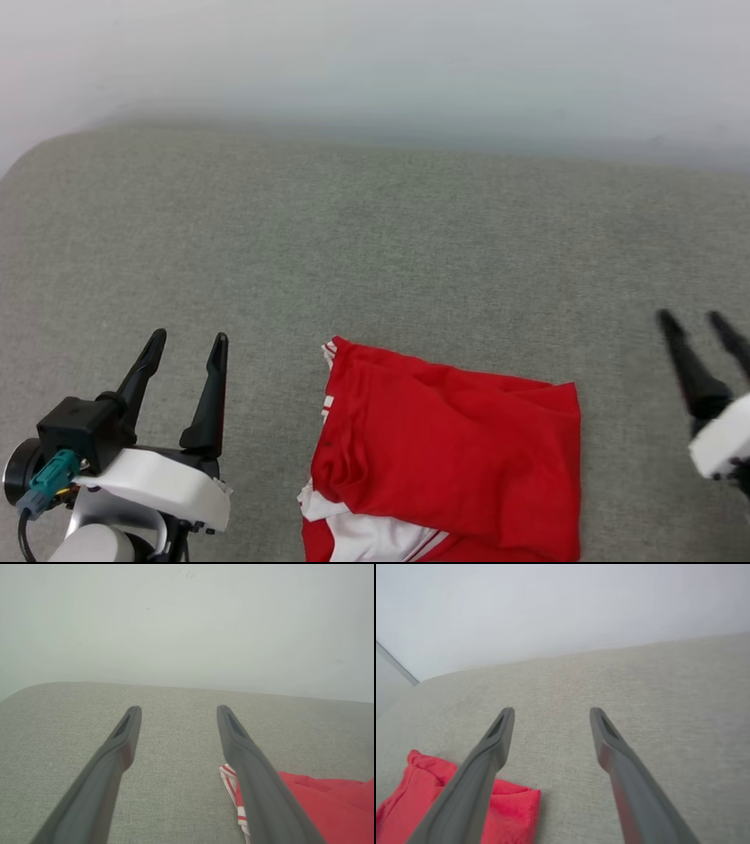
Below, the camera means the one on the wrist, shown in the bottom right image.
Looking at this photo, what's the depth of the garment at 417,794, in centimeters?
21.3 cm

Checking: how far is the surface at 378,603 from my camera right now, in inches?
25.1 in

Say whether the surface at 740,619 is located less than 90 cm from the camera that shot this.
Yes

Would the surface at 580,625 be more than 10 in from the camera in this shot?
Yes

